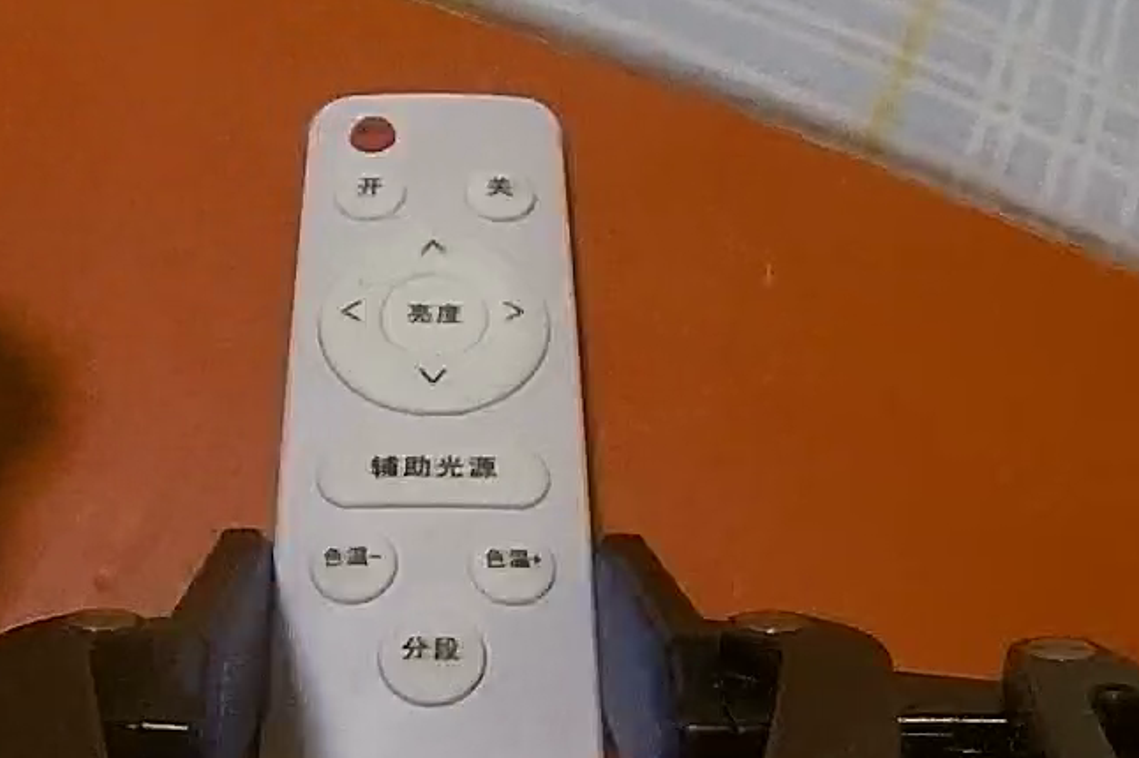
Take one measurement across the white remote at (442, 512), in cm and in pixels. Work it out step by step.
Actual span: about 3.6 cm
Opposite edges: (275, 512), (591, 512)
Span in pixels = 591 - 275 = 316 px
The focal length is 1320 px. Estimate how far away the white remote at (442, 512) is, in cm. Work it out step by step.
Depth = focal length * actual span / span in pixels = 1320 * 3.6 / 316 = 15.0 cm
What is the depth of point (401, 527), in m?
0.15
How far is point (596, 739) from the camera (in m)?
0.13
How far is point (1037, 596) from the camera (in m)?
0.16
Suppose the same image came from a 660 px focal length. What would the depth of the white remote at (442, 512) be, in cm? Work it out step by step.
Depth = focal length * actual span / span in pixels = 660 * 3.6 / 316 = 7.5 cm
